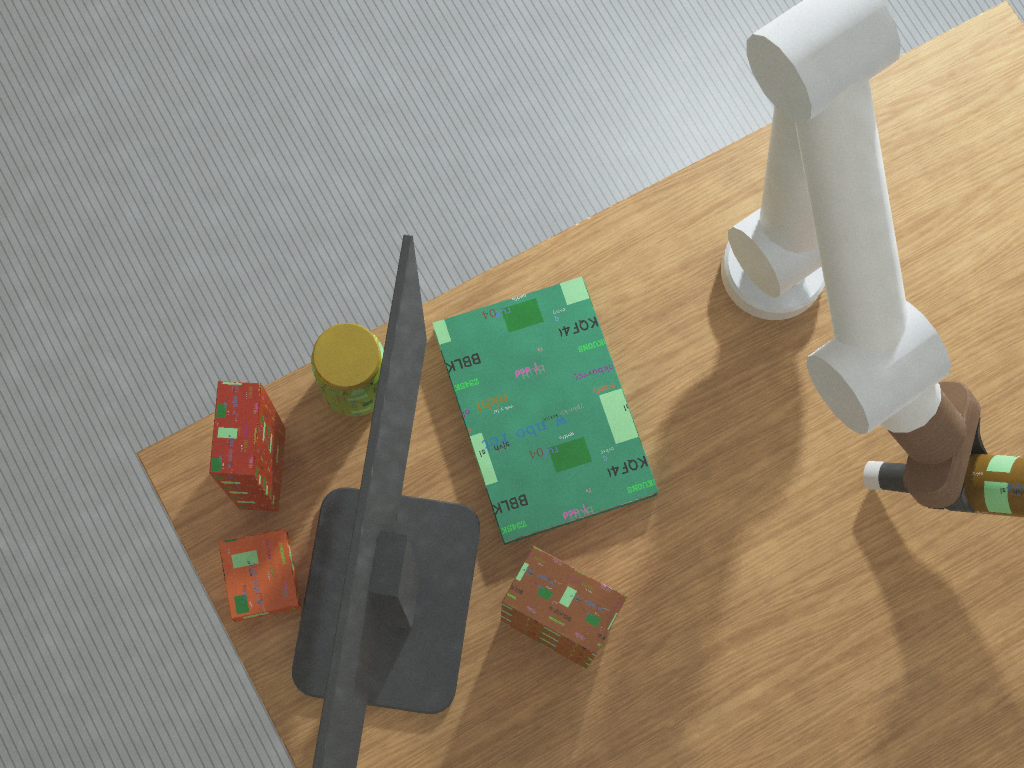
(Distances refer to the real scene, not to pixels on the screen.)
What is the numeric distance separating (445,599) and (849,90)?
0.68 meters

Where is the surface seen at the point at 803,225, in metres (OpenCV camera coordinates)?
(0.285, -0.155, 1.620)

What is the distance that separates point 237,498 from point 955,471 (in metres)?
0.71

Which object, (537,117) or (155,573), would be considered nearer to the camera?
(155,573)

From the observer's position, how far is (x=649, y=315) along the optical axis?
1811 mm

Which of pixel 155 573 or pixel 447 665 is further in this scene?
pixel 155 573

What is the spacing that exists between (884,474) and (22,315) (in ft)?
4.68

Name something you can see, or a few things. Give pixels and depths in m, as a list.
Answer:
- monitor (385,566): 1.458 m

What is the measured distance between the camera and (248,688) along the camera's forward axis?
7.935 feet

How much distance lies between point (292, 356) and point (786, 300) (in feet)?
3.25

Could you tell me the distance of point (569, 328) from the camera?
1.78 m

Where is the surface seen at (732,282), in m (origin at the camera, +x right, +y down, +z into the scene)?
(0.238, -0.109, 1.786)

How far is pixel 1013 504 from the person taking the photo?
1627 mm

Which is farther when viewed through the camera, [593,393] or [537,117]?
[537,117]

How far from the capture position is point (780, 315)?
179.1 centimetres

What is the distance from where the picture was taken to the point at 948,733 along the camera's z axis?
5.589ft

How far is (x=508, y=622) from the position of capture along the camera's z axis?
169.7 centimetres

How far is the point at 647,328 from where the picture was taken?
1807 millimetres
